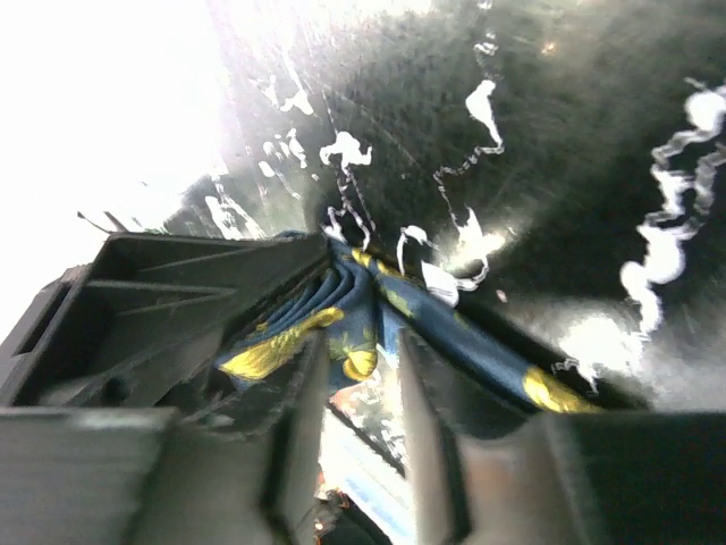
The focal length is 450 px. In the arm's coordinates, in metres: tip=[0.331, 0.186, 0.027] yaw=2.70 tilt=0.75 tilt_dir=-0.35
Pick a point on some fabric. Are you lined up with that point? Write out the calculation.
Fabric: at (361, 301)
Going straight down, the gripper lands at: (389, 309)
Error right in the image ≈ -0.008 m
Error up in the image ≈ 0.004 m
Image right, in the arm's axes = (cos(yaw), sin(yaw)) = (cos(2.70), sin(2.70)) = (-0.904, 0.427)
Image up, in the arm's axes = (-sin(yaw), cos(yaw)) = (-0.427, -0.904)
Move = error right × image right + error up × image up = -0.008 × (-0.904, 0.427) + 0.004 × (-0.427, -0.904) = (0.006, -0.007) m
Target = tip + move = (0.331, 0.186) + (0.006, -0.007) = (0.337, 0.179) m
Distance to move = √(0.006² + (-0.007)²) = 0.009 m
Lined up (within 0.02 m)? 0.009 < 0.02, so yes
